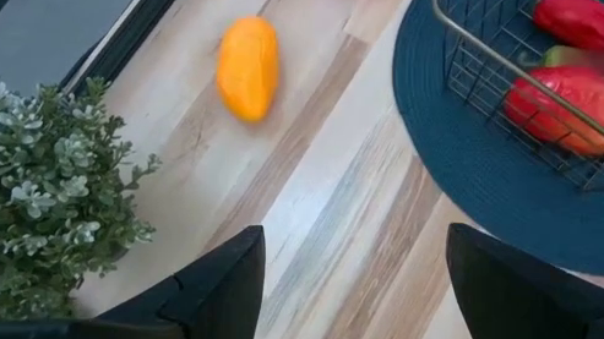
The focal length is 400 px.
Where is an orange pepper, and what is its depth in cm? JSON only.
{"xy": [248, 67], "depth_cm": 36.6}
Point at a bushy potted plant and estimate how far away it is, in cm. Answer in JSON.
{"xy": [33, 224], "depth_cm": 22.4}
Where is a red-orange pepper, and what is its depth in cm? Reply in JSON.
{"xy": [586, 23], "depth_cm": 37.3}
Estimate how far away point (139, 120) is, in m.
0.42
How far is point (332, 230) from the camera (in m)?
0.37
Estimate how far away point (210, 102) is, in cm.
41.6
